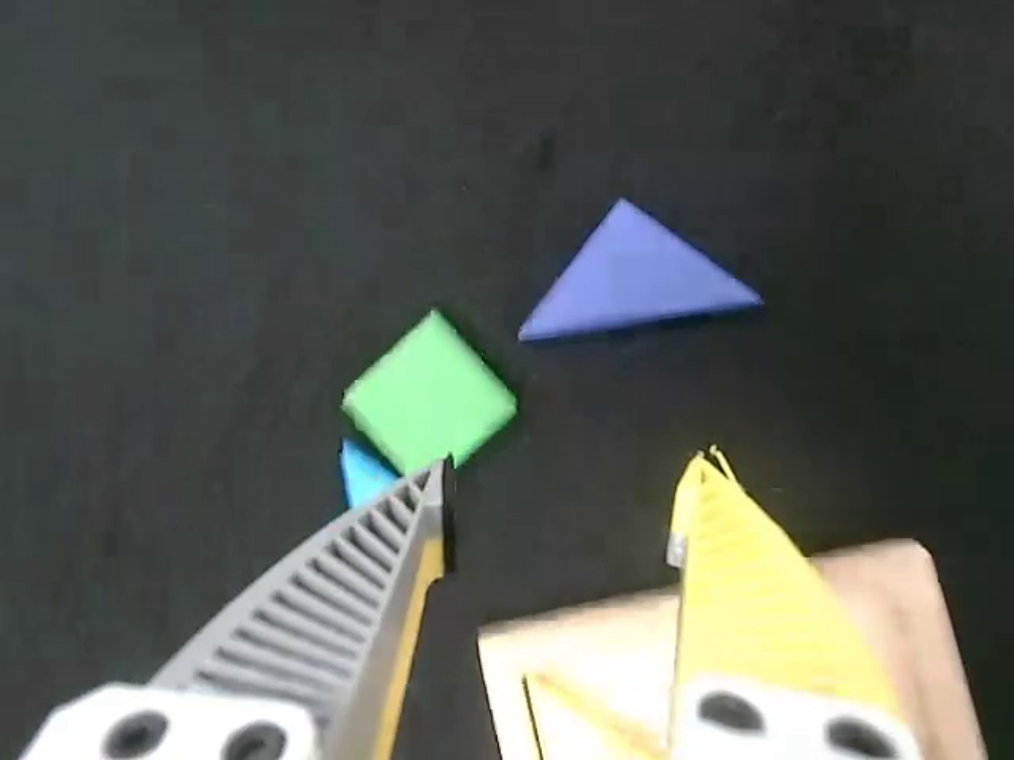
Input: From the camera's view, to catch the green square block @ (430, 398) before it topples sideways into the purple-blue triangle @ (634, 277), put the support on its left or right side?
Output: Right.
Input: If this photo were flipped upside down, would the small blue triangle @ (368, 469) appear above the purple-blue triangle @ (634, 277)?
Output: Yes.
